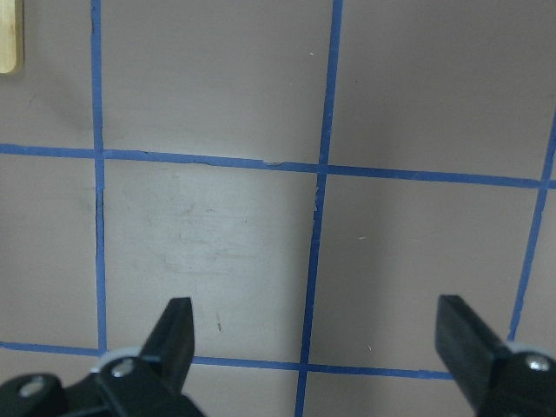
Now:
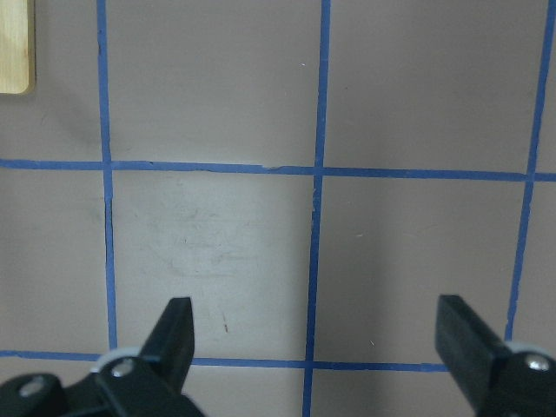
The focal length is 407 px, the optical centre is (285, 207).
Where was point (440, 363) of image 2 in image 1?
[439, 369]
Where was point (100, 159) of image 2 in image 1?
[91, 147]
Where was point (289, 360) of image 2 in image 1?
[284, 361]
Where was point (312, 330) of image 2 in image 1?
[308, 332]
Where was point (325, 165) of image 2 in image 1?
[329, 163]
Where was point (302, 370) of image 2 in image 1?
[297, 372]
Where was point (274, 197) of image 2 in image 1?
[275, 194]
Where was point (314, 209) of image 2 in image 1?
[316, 209]
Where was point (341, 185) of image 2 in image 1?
[346, 184]
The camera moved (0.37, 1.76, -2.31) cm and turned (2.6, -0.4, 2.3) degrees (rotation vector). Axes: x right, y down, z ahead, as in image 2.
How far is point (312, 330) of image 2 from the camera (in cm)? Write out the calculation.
Match in image 1: (308, 332)
Lens distortion: small
Without the rotation = (308, 332) rotated by (-2.6, 0.4, -2.3) degrees = (317, 351)
Shift in y = 351 - 330 = 21 px
Pixels from centre = 351 - 207 = 144 px
Depth = (focal length · move down - pixels from centre · move ahead) / shift = (407 · 1.76 - 144 · (-2.31)) / 21 = (716.32 - (-332.64)) / 21 = 1048.96 / 21 = 50.0 cm
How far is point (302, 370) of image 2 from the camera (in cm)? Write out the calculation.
Match in image 1: (297, 372)
Lens distortion: small
Without the rotation = (297, 372) rotated by (-2.6, 0.4, -2.3) degrees = (307, 393)
Shift in y = 393 - 370 = 23 px
Pixels from centre = 393 - 207 = 186 px
Depth = (focal length · move down - pixels from centre · move ahead) / shift = (407 · 1.76 - 186 · (-2.31)) / 23 = (716.32 - (-429.66)) / 23 = 1145.98 / 23 = 49.8 cm
